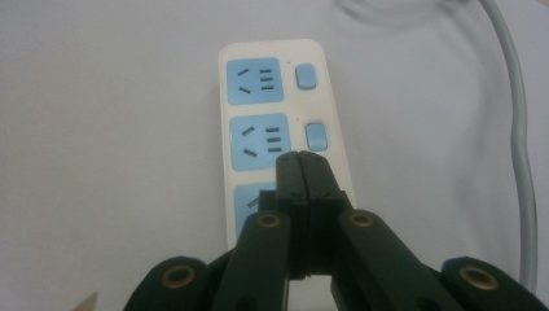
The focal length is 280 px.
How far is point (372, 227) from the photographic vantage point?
70 mm

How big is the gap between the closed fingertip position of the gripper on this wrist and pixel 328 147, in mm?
59

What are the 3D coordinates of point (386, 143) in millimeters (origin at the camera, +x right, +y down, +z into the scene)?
(81, -9, 201)

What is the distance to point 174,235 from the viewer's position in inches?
6.78

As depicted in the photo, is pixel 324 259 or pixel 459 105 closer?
pixel 324 259

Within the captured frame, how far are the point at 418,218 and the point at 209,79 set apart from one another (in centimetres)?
17.7

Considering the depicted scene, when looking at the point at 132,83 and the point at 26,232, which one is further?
the point at 132,83

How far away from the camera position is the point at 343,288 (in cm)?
7.0

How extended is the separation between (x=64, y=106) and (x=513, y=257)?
0.319 meters

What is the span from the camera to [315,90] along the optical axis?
179 millimetres

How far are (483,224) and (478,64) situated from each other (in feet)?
0.437

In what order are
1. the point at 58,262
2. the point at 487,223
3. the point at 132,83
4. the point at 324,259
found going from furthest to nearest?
the point at 132,83
the point at 487,223
the point at 58,262
the point at 324,259

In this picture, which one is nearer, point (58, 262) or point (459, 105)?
point (58, 262)

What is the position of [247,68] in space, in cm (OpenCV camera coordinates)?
(-1.7, -5.7, 18.2)

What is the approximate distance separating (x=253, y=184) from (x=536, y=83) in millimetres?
246

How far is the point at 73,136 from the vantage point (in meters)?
0.192

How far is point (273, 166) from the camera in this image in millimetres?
159

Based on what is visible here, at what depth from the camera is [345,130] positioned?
203 mm

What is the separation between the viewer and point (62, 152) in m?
0.188

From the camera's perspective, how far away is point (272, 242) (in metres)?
0.065

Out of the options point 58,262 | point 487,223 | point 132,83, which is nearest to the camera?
point 58,262

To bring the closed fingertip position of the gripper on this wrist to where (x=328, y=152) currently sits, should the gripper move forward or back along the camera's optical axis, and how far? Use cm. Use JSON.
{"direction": "forward", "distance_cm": 5.1}

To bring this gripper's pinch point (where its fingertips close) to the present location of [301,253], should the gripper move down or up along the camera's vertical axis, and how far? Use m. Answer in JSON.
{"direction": "down", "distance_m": 0.022}

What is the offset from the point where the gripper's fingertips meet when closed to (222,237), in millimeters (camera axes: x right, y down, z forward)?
(-41, 44, 61)

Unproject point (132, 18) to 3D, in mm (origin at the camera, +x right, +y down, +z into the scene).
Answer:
(-116, -112, 230)

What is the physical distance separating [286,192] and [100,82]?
192 millimetres

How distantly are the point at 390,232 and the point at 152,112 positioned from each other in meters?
0.183
